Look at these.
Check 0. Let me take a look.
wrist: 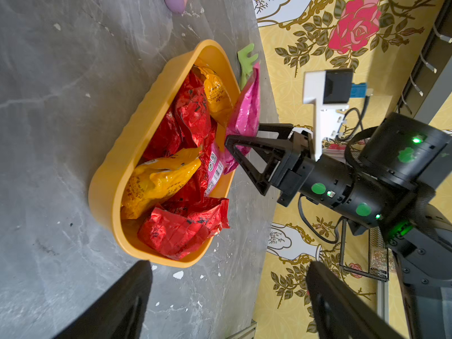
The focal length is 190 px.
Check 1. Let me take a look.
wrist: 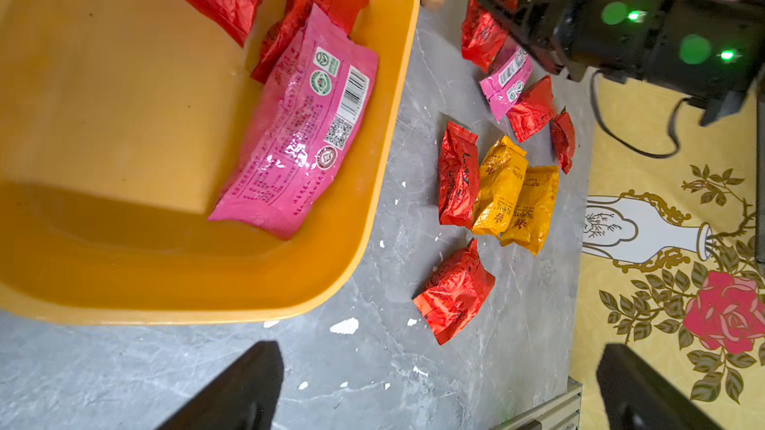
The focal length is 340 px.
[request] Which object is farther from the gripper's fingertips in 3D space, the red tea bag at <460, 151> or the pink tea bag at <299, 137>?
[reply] red tea bag
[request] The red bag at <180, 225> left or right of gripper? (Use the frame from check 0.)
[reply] left
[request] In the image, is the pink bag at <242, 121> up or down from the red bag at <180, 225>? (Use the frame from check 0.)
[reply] up
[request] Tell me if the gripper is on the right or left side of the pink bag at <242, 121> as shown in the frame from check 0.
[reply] left
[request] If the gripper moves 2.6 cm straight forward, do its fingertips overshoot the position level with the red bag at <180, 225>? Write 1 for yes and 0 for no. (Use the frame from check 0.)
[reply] 0
